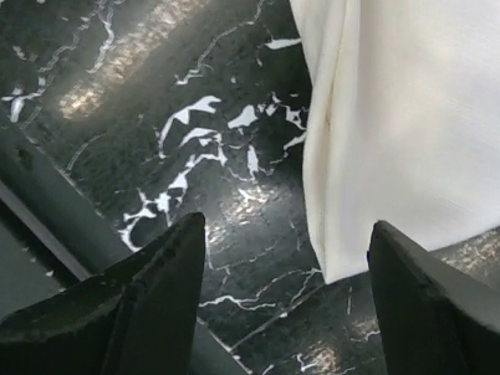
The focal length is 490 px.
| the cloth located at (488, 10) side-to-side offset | Right 8.2 cm |
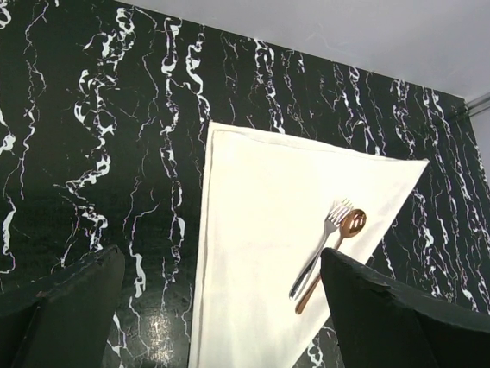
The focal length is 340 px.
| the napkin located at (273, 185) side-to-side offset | Right 7.1 cm |
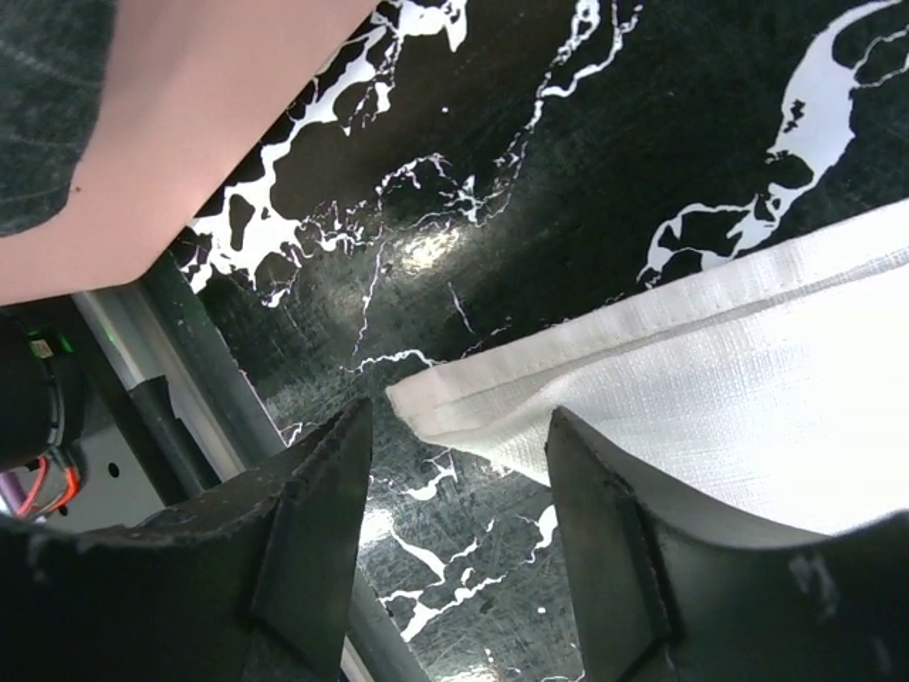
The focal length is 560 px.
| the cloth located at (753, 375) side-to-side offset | Right 7.3 cm |
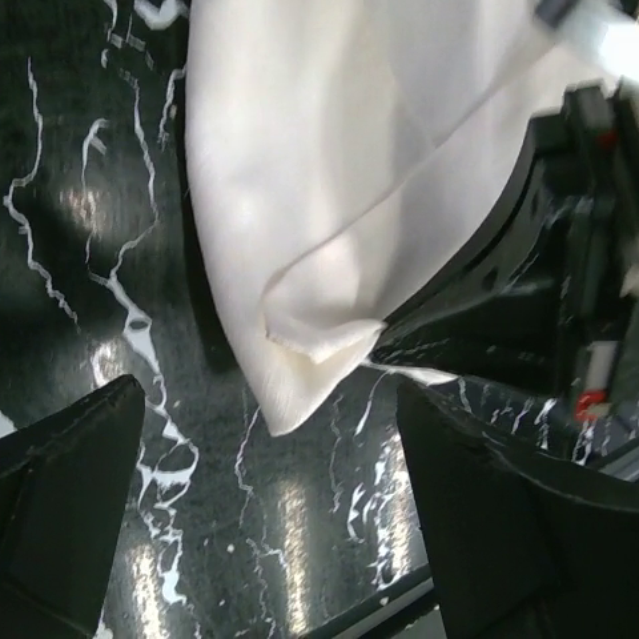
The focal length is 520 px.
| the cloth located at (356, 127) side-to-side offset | Right 3.3 cm |
